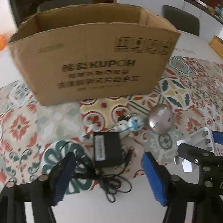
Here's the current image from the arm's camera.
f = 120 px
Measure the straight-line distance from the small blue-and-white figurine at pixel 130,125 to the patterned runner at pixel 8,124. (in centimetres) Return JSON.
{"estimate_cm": 25.9}

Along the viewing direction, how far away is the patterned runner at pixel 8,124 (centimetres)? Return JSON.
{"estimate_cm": 20.6}

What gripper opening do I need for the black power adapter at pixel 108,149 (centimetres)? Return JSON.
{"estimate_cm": 4.3}

